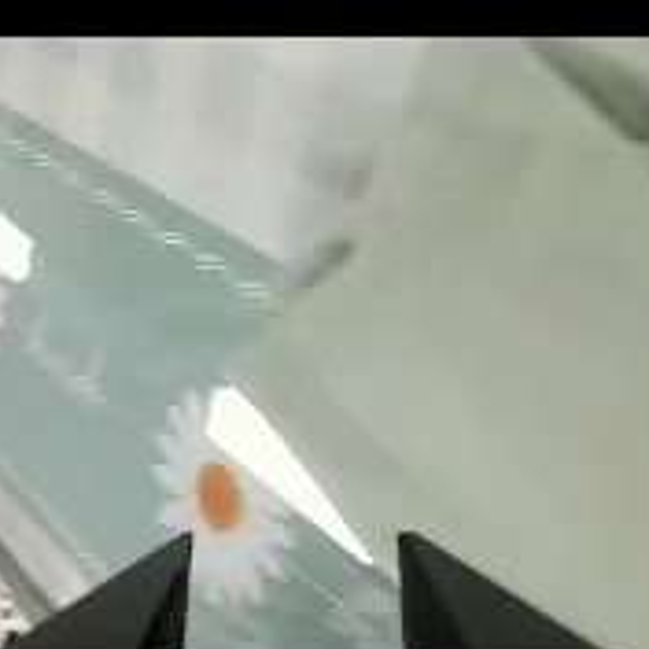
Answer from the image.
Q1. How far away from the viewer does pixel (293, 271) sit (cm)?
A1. 39.4 cm

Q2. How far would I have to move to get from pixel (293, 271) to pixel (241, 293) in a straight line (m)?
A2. 0.039 m

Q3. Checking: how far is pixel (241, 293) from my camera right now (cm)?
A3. 42.1 cm

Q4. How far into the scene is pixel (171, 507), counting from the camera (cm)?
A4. 48.9 cm

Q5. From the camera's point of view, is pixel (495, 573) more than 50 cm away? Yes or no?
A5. no

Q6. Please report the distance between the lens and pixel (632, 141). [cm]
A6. 28.2 cm

